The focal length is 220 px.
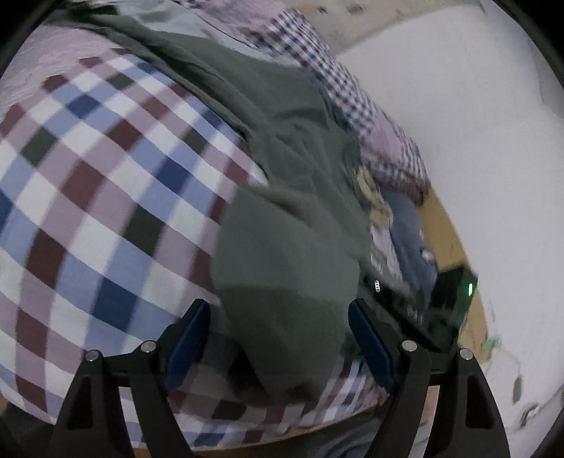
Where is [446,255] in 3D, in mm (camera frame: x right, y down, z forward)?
(978, 61, 979)

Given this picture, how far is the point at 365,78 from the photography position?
962 millimetres

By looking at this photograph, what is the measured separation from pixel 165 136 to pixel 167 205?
67 millimetres

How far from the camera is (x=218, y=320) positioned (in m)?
0.141

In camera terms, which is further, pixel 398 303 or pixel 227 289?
pixel 398 303

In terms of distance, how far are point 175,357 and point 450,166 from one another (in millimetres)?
1874

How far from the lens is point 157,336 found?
4.50 inches

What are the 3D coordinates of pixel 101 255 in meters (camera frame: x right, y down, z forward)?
(-0.104, 0.006, 0.097)

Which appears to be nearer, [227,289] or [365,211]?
[227,289]

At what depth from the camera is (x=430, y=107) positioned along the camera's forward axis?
1004 mm

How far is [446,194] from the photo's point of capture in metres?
1.158

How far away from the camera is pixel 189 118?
0.588ft

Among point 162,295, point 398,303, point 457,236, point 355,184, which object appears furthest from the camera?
point 457,236

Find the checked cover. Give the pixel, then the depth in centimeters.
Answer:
(106, 183), 10.5 centimeters

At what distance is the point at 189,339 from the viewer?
0.088m

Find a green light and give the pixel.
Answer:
(470, 289)

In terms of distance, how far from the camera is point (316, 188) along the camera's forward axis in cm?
33.2

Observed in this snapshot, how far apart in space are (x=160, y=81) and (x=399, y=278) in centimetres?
95.1

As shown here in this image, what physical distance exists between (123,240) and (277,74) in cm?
34.4
